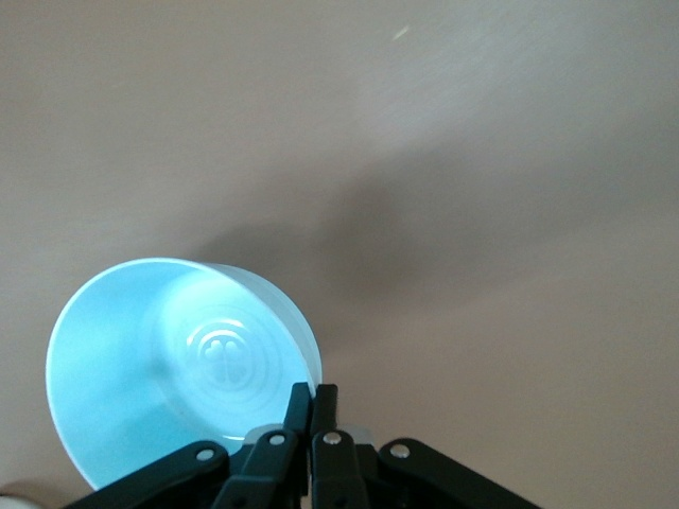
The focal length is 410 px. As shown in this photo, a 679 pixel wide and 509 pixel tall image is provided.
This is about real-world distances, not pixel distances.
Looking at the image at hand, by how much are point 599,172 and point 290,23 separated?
22.7 cm

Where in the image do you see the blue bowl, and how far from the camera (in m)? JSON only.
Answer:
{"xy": [160, 362], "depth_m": 0.214}

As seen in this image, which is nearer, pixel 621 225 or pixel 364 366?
pixel 621 225

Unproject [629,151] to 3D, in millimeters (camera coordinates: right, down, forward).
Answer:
(188, -69, 266)

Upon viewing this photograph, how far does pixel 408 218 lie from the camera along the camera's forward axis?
0.966 feet

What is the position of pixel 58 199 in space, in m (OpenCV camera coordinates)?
(-0.222, -0.044, 0.319)

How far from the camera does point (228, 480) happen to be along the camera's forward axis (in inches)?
3.64

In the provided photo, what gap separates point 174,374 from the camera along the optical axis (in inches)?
8.57

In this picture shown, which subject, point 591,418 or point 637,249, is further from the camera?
point 591,418

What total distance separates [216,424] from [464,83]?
25.5 cm

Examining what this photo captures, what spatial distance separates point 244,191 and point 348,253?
3.52 inches

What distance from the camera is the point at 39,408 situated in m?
0.381

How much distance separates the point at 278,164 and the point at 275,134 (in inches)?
0.84

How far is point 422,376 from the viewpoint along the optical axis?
33.0 cm

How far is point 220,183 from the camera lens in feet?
0.990

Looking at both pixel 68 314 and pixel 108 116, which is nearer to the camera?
pixel 68 314

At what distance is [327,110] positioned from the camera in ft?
0.916

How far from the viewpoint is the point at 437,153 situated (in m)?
0.280
